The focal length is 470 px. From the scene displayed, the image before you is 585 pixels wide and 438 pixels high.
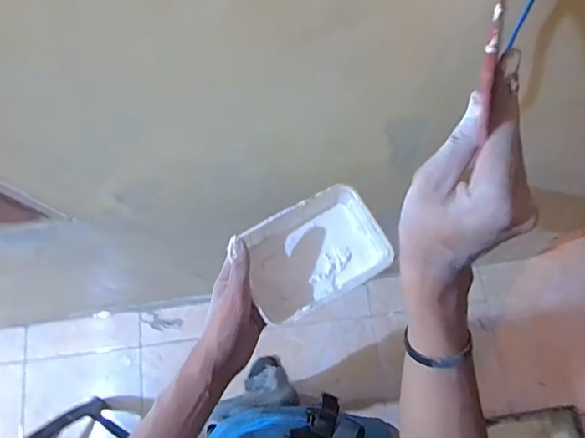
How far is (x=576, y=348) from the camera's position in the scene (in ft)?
5.12

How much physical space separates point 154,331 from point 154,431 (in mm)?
1381

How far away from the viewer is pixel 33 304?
1940mm

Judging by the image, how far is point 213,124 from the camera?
0.56 m

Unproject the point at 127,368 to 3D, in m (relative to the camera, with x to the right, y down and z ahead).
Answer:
(-0.622, 0.566, 1.808)

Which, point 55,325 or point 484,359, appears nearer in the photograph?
point 484,359

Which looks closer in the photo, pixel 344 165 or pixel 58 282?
pixel 344 165

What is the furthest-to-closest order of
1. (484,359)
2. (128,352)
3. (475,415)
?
(128,352), (484,359), (475,415)

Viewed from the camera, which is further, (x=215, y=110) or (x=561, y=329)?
(x=561, y=329)

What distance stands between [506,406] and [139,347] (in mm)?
1330

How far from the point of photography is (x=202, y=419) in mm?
519

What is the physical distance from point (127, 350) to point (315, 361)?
72.6 cm

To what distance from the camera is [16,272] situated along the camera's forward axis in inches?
76.74

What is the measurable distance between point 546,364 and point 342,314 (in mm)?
715

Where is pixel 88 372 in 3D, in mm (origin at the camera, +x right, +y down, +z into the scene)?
(-783, 591, 1845)

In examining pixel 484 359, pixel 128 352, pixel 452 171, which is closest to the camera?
pixel 452 171

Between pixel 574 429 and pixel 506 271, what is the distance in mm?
534

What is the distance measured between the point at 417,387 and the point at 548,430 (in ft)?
4.55

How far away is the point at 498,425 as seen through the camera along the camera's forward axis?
1.48 m

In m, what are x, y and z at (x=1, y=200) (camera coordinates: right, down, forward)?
(-0.405, -0.026, 0.675)

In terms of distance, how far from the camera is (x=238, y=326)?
1.693 ft

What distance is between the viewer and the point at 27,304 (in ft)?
6.38

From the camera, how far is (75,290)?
1.90 meters
